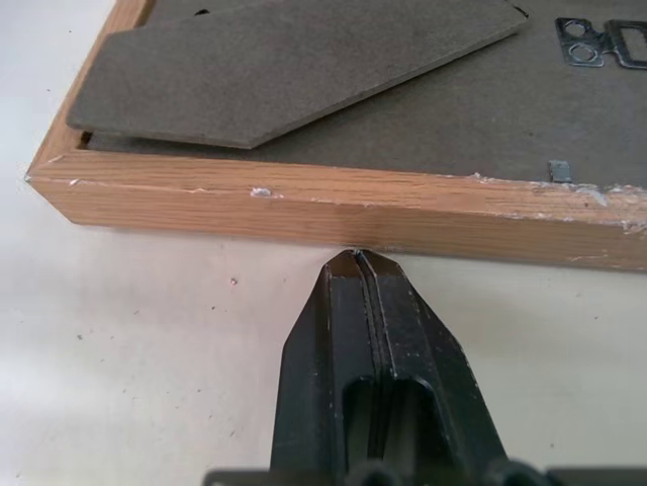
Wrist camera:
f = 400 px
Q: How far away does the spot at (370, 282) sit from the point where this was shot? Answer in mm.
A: The camera is 75 mm from the spot at (370, 282).
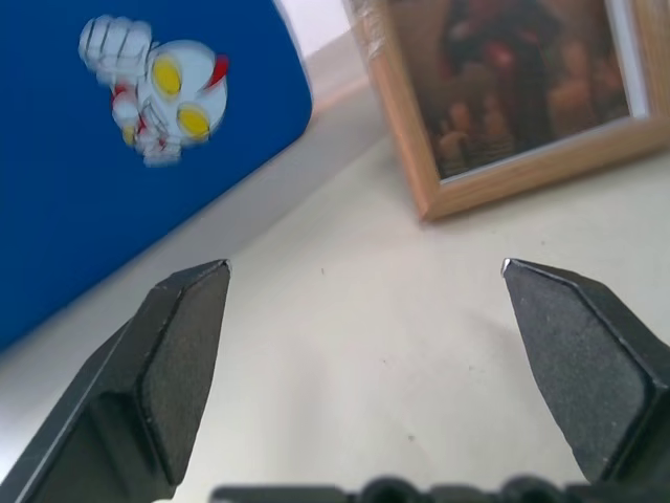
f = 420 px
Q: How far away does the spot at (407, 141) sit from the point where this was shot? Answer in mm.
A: The camera is 183 mm from the spot at (407, 141).
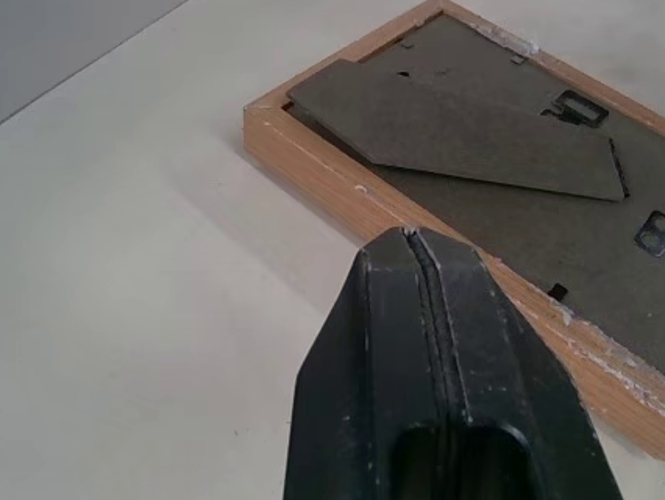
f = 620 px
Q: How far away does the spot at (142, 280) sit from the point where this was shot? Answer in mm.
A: The camera is 191 mm from the spot at (142, 280).
